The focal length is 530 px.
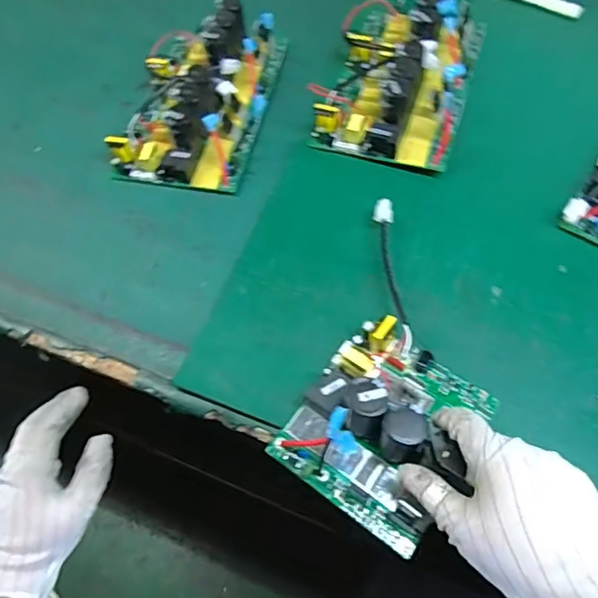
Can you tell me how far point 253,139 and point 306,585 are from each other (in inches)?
33.67

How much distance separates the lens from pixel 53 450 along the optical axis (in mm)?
403

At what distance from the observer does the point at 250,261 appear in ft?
1.601

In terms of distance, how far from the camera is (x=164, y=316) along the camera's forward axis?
0.466 metres

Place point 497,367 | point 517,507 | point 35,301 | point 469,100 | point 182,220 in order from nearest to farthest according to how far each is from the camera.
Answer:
point 517,507
point 497,367
point 35,301
point 182,220
point 469,100

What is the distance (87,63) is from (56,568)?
573mm

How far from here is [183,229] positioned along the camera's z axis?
51.7 cm

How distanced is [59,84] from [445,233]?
1.615ft

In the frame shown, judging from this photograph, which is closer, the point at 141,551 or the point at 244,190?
the point at 244,190

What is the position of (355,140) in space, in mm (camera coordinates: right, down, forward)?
(57, -161, 536)

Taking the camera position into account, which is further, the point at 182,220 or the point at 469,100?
the point at 469,100

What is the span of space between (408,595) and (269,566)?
2.017ft

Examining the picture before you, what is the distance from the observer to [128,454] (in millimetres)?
1071

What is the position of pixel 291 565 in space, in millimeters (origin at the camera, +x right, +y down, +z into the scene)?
(-16, 519, 1022)

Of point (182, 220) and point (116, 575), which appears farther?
point (116, 575)

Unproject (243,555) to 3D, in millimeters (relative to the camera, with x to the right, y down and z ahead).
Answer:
(-110, 499, 1019)

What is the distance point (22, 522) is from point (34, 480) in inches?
1.18

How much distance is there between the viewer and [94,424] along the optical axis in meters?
1.069

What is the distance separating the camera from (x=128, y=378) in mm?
438

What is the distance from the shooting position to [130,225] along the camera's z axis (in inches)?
20.72

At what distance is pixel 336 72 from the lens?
62.9cm

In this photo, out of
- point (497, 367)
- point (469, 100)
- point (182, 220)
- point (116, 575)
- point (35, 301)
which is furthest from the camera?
point (116, 575)

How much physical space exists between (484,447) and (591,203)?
29.3cm
